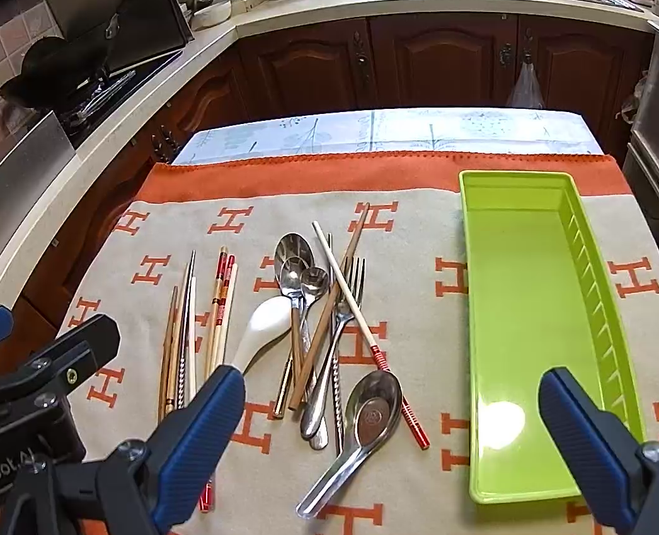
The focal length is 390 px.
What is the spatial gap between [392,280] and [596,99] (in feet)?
2.844

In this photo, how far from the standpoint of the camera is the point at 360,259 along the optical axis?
0.353 meters

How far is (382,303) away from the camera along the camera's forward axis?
12.52 inches

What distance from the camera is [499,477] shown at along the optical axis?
0.677 ft

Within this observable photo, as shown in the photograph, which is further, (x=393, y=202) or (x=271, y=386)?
(x=393, y=202)

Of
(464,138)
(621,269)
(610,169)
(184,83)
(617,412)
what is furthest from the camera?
(184,83)

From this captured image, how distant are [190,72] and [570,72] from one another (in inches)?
34.37

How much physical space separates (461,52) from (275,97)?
493 millimetres

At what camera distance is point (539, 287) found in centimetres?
28.9

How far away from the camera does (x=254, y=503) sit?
0.233 metres

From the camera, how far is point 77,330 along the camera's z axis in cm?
11.8

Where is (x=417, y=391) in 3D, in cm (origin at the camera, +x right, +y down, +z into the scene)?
(6.1, 9.0, 26.2)

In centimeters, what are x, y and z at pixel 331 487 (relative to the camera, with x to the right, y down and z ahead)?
(-0.3, 13.4, 20.8)

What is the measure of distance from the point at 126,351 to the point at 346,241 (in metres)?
0.251

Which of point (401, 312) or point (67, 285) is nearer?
point (401, 312)

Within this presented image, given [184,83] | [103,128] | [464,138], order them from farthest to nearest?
[184,83] > [103,128] > [464,138]

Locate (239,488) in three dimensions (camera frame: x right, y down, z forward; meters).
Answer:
(-0.071, 0.159, 0.242)

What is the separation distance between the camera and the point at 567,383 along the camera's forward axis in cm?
9.0

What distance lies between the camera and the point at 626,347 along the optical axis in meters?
0.195

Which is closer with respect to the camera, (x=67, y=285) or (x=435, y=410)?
(x=435, y=410)

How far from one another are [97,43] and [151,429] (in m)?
0.721

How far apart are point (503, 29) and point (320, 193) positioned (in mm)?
665

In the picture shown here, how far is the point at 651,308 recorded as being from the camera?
0.791 feet
